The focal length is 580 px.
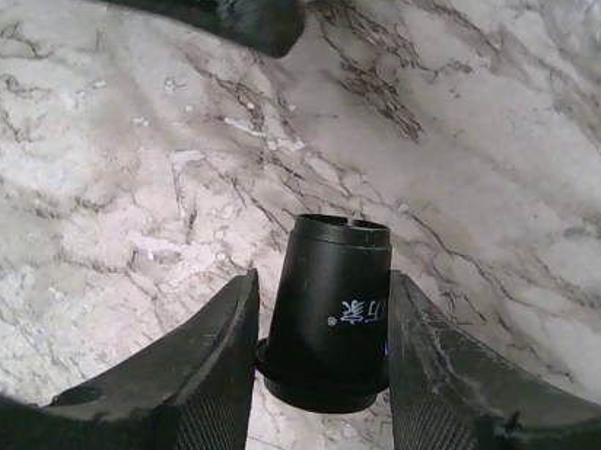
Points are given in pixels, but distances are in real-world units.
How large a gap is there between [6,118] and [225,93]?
11.5 centimetres

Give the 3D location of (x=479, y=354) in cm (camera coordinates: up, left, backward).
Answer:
(-2.1, -2.9, -9.1)

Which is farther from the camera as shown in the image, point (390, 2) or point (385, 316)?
point (390, 2)

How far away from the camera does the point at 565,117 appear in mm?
353

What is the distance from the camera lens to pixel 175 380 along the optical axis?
81 mm

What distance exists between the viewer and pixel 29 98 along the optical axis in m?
0.313

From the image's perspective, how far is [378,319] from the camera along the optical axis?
134 mm

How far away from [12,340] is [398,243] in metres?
0.189

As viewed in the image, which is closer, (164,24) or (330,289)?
(330,289)

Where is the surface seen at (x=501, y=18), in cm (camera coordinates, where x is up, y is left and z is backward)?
(14.2, -13.8, -38.4)

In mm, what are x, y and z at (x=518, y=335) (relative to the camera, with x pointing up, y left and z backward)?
(-57, -112, -287)

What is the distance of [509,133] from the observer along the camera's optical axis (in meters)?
0.343

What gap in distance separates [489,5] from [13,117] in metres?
0.308

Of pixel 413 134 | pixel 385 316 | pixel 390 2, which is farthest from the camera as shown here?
pixel 390 2

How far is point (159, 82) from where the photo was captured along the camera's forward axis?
327mm

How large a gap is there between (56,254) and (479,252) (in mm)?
214

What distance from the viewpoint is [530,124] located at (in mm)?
347

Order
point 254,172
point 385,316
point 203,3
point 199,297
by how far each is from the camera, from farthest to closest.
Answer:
point 254,172, point 199,297, point 385,316, point 203,3

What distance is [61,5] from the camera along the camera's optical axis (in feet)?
1.124

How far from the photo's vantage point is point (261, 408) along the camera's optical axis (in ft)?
0.848

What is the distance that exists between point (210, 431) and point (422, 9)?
35.5 centimetres

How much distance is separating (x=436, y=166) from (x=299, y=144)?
3.13 inches

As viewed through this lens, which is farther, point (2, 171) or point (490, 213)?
point (490, 213)
